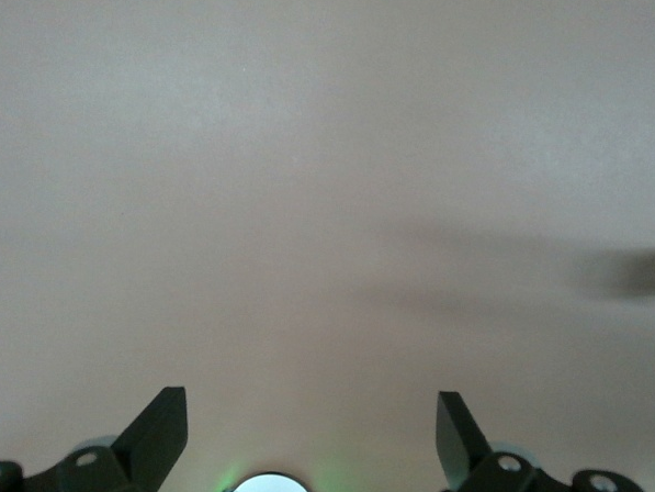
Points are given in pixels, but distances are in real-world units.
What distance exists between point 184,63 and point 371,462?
2.266ft

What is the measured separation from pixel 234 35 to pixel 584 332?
691 millimetres

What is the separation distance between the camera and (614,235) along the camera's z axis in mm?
634

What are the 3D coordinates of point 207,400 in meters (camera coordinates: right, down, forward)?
(-0.195, 0.252, 0.695)

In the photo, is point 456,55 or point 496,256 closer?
point 456,55

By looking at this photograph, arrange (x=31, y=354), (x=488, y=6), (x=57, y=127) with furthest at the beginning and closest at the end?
(x=31, y=354)
(x=57, y=127)
(x=488, y=6)

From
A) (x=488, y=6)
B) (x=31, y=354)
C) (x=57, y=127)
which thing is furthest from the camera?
(x=31, y=354)

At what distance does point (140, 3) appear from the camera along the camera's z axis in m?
0.569

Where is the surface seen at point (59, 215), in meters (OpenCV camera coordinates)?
(-0.393, -0.044, 0.631)

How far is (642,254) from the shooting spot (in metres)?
0.640

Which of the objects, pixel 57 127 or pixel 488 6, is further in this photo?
pixel 57 127

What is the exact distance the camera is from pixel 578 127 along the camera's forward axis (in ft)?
1.970

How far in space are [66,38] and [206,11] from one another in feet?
0.633

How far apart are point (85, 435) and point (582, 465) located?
2.797 ft

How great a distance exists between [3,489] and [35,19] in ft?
2.207

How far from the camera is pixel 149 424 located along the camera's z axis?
0.125m

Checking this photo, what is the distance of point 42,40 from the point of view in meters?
0.580

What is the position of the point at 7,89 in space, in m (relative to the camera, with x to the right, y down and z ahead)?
(-0.439, -0.214, 0.593)

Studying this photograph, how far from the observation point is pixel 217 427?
0.706 meters

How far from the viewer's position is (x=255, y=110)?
1.960 ft

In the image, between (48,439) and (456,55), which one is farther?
(48,439)

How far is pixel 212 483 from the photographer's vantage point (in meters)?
0.730

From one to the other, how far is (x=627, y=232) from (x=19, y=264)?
36.35 inches
